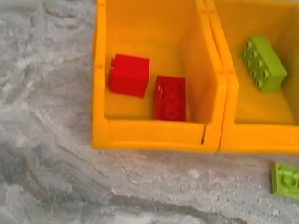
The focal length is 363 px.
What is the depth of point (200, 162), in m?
0.369
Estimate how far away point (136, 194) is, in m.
0.342
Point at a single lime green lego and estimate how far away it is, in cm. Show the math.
Location: (262, 62)
Opposite edges: (248, 39), (278, 89)
Size in pixels = √((278 − 248)² + (89 − 39)²) = 58 px
True size ≈ 7.0 cm
Distance from the camera = focal length × true size ÷ size in pixels = 363 × 7.0 ÷ 58 = 43.8 cm
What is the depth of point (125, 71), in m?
0.389
